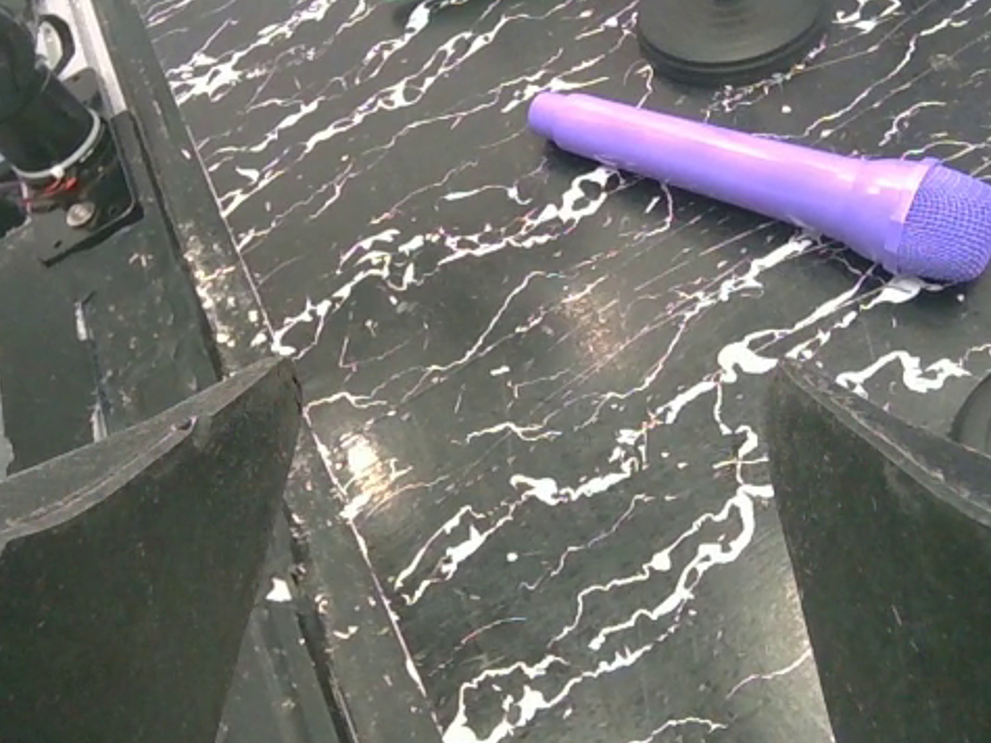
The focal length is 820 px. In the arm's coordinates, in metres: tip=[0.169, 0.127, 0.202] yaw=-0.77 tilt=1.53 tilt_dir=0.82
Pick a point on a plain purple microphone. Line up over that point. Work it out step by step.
Plain purple microphone: at (916, 218)
Spot straight below the gripper: (669, 641)
Error right in the image ≈ 0.116 m
Error up in the image ≈ 0.136 m
Image right, in the arm's axes = (cos(yaw), sin(yaw)) = (cos(-0.77), sin(-0.77)) = (0.718, -0.696)
Image up, in the arm's axes = (-sin(yaw), cos(yaw)) = (0.696, 0.718)
Move = error right × image right + error up × image up = 0.116 × (0.718, -0.696) + 0.136 × (0.696, 0.718) = (0.178, 0.017) m
Target = tip + move = (0.169, 0.127) + (0.178, 0.017) = (0.347, 0.144) m
Distance to move = √(0.178² + 0.017²) = 0.179 m
Already lined up (within 0.02 m)? 0.179 ≥ 0.02, so no
